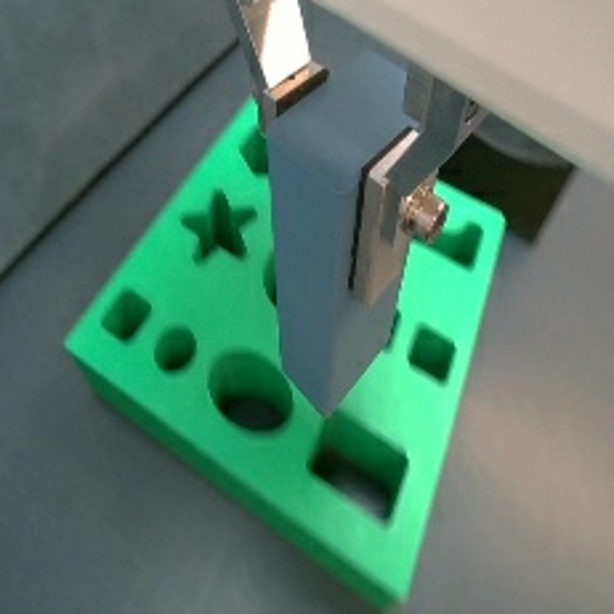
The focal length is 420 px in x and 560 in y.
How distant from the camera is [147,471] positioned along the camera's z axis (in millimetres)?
276

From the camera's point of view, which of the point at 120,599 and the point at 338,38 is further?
the point at 338,38

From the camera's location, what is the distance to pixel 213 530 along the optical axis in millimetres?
262

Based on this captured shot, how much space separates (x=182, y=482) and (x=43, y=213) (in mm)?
224

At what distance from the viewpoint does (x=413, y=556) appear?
214mm

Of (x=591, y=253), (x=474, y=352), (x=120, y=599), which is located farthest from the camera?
(x=591, y=253)

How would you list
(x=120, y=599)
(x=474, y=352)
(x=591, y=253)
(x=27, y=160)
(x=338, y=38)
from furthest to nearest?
(x=338, y=38)
(x=591, y=253)
(x=27, y=160)
(x=474, y=352)
(x=120, y=599)

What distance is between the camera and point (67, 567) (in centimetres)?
24.9

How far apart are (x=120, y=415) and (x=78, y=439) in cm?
3.0

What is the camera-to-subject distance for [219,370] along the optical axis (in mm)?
269

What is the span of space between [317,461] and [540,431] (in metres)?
0.165

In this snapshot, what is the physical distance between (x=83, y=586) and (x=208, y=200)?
20.9 centimetres

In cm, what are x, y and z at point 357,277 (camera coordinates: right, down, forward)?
(1.6, -0.7, 13.3)

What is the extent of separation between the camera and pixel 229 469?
230mm

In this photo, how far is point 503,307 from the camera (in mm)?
348

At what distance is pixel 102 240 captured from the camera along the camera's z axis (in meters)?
0.362

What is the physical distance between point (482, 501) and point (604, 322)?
6.76 inches

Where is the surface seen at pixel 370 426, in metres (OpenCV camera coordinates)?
(0.038, 0.053, 0.245)

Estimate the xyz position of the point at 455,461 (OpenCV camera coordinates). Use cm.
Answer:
(10.4, 8.1, 28.8)

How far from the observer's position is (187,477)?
27.5 centimetres

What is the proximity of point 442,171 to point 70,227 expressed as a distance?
34.0cm

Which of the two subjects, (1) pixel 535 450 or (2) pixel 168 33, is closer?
(1) pixel 535 450

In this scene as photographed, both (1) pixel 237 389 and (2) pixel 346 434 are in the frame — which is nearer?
(2) pixel 346 434
